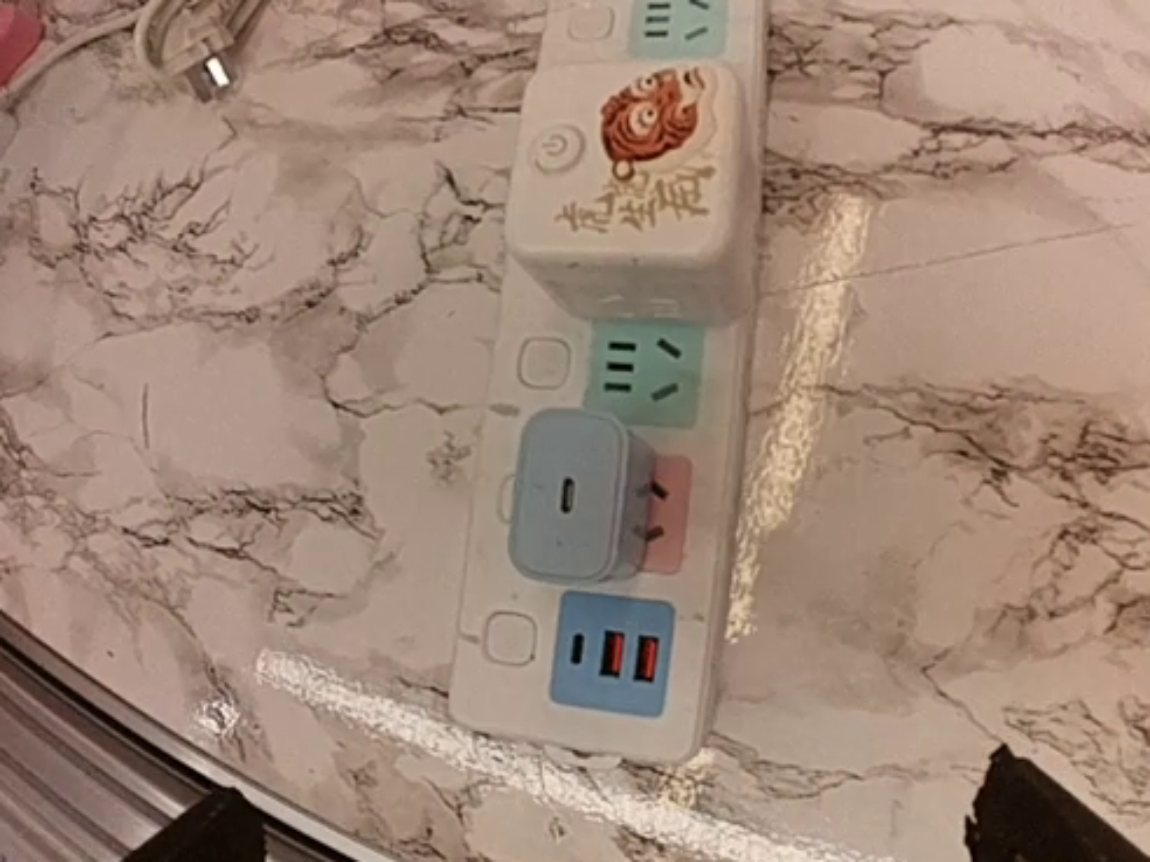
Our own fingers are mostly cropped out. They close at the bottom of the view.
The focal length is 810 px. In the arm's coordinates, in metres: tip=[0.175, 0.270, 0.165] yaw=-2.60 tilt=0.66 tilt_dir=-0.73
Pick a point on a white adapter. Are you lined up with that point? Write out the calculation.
White adapter: pixel (646, 106)
Spot straight below the gripper: (703, 692)
Error right in the image ≈ -0.003 m
Error up in the image ≈ 0.146 m
Image right, in the arm's axes = (cos(yaw), sin(yaw)) = (cos(-2.60), sin(-2.60)) = (-0.857, -0.516)
Image up, in the arm's axes = (-sin(yaw), cos(yaw)) = (0.516, -0.857)
Move = error right * image right + error up * image up = -0.003 * (-0.857, -0.516) + 0.146 * (0.516, -0.857) = (0.078, -0.124) m
Goal = tip + move = (0.175, 0.270) + (0.078, -0.124) = (0.253, 0.146) m
Distance to move = sqrt(0.078^2 + (-0.124)^2) = 0.146 m
Lined up (within 0.02 m)? 0.146 >= 0.02, so no
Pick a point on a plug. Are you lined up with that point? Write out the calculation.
Plug: pixel (583, 484)
Spot straight below the gripper: (703, 692)
Error right in the image ≈ -0.025 m
Error up in the image ≈ 0.056 m
Image right, in the arm's axes = (cos(yaw), sin(yaw)) = (cos(-2.60), sin(-2.60)) = (-0.857, -0.516)
Image up, in the arm's axes = (-sin(yaw), cos(yaw)) = (0.516, -0.857)
Move = error right * image right + error up * image up = -0.025 * (-0.857, -0.516) + 0.056 * (0.516, -0.857) = (0.050, -0.035) m
Goal = tip + move = (0.175, 0.270) + (0.050, -0.035) = (0.225, 0.235) m
Distance to move = sqrt(0.050^2 + (-0.035)^2) = 0.061 m
Lined up (within 0.02 m)? 0.061 >= 0.02, so no
